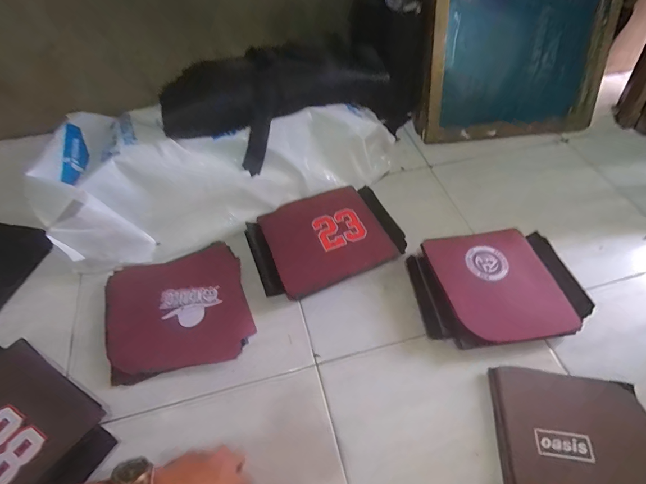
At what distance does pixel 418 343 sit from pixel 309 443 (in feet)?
0.808

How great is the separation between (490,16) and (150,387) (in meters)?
1.099

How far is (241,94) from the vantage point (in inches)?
35.87

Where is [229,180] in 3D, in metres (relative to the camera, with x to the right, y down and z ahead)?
(-0.195, -0.128, 0.739)

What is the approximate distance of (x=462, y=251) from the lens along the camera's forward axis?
71.7 centimetres

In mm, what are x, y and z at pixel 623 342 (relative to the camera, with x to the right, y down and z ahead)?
(532, 178, 628)

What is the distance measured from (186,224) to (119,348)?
10.24 inches

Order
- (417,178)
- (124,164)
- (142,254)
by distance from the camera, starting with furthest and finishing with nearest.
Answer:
(417,178)
(142,254)
(124,164)

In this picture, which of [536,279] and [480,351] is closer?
[480,351]

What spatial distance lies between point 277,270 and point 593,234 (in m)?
0.682

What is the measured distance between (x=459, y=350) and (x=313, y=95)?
0.645m

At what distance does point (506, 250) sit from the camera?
703 millimetres

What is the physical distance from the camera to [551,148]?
3.136 feet

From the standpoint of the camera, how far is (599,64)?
3.048ft

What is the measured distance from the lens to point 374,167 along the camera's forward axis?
2.705 ft

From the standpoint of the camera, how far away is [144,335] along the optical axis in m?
0.623

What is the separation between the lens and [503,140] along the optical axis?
0.974 metres

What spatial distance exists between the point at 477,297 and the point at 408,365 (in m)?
0.222

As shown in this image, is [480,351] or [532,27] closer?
[480,351]

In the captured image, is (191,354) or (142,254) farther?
(142,254)

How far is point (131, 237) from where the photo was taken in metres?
0.706

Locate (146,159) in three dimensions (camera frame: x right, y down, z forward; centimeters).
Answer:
(-32.8, -15.4, 65.9)

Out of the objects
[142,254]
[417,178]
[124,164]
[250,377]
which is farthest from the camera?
[417,178]
